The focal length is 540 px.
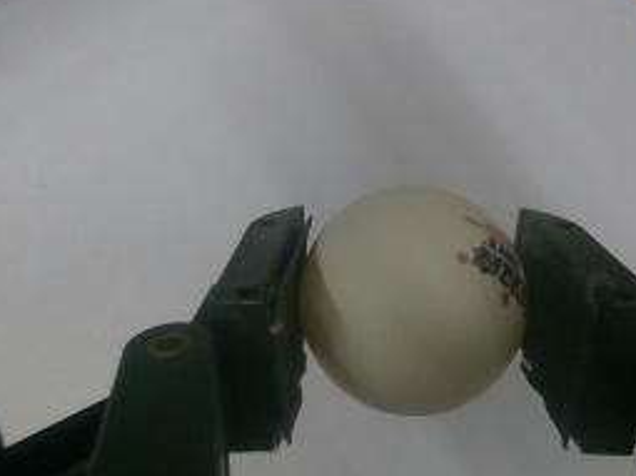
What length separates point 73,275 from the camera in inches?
8.97

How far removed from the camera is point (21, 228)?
23.0 centimetres

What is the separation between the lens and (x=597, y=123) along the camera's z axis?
0.253 meters

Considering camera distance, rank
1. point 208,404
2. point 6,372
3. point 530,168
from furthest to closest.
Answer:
1. point 530,168
2. point 6,372
3. point 208,404

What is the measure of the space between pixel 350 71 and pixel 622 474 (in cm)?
21.5

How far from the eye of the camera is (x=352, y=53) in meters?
0.251

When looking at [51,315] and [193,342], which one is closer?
[193,342]

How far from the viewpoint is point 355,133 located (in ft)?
0.802

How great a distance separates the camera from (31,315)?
22.5 cm

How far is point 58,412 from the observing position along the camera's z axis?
21.9 cm

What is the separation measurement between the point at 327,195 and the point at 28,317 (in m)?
0.131

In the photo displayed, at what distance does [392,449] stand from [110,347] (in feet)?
0.398

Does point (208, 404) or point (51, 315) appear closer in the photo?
point (208, 404)

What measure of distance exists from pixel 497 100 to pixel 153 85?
6.23 inches

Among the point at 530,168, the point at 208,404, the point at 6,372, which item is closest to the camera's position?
the point at 208,404

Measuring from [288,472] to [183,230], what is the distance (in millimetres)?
108

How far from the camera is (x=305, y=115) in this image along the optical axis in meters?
0.244

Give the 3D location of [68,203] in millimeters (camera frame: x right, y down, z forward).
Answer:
(-103, -15, 232)

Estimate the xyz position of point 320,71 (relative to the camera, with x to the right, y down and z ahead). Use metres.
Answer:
(0.002, -0.077, 0.249)

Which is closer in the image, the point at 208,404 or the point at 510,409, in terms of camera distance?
the point at 208,404

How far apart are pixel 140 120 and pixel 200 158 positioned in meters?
0.031

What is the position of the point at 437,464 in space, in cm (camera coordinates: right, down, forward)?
(5.0, 9.4, 22.3)

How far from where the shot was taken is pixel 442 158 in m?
0.245
